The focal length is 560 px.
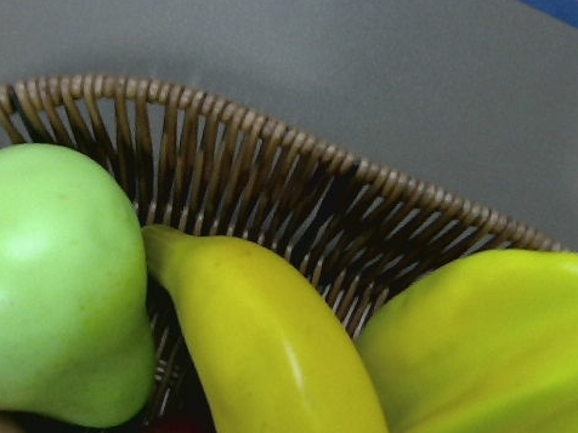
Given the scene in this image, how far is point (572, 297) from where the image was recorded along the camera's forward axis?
0.475ft

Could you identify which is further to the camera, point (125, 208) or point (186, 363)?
point (186, 363)

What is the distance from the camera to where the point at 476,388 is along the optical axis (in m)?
0.147

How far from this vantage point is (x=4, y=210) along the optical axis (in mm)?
134

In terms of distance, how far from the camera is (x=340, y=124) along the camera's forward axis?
0.211 metres

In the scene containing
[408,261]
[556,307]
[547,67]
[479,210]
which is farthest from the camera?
[547,67]

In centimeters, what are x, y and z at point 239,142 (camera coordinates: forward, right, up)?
(17.4, -1.5, 2.3)

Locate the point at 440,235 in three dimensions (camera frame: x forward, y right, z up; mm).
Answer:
(182, 48, -6)

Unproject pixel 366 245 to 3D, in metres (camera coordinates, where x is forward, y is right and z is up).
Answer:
(0.195, 0.026, -0.010)

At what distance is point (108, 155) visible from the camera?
181 millimetres

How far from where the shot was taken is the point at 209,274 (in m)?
0.141

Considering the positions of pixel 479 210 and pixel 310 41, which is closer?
pixel 479 210

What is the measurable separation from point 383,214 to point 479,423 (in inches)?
2.58

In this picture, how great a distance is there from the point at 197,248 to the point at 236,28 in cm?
9.6

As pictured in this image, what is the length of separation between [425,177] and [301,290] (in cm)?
9.7

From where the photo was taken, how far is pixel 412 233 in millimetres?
183

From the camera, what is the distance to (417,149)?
0.214 m

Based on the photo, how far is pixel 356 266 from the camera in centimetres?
20.2

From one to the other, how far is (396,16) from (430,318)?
0.116 meters

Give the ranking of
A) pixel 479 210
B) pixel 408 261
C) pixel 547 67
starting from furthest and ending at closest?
pixel 547 67
pixel 408 261
pixel 479 210

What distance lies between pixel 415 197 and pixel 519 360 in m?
0.053

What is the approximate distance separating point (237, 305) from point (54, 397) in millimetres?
60
